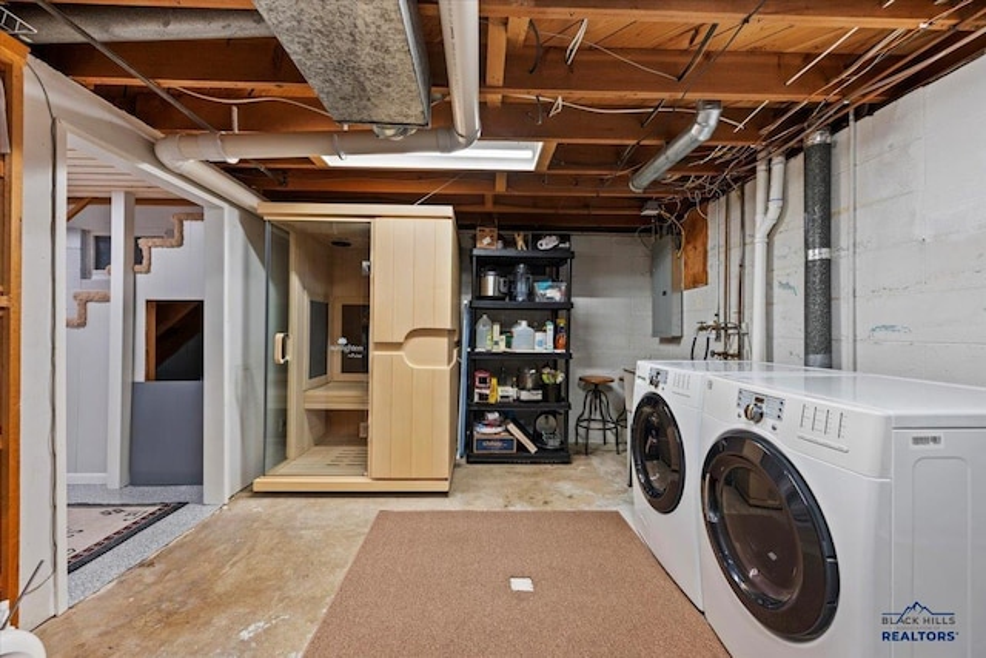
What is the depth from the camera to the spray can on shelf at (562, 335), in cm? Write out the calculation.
Opposite edges: (562, 316), (560, 351)
Actual size across the view ≈ 30.8 cm
Size in pixels = √((562 − 560)² + (351 − 316)²) = 35 px
Focal length ≈ 410 px
Distance = focal length × actual size / size in pixels = 410 × 30.8 / 35 = 360.8 cm
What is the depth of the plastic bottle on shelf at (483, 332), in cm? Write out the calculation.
Opposite edges: (483, 313), (483, 351)
Actual size across the view ≈ 33.1 cm
Size in pixels = 351 − 313 = 38 px
Distance = focal length × actual size / size in pixels = 410 × 33.1 / 38 = 357.1 cm
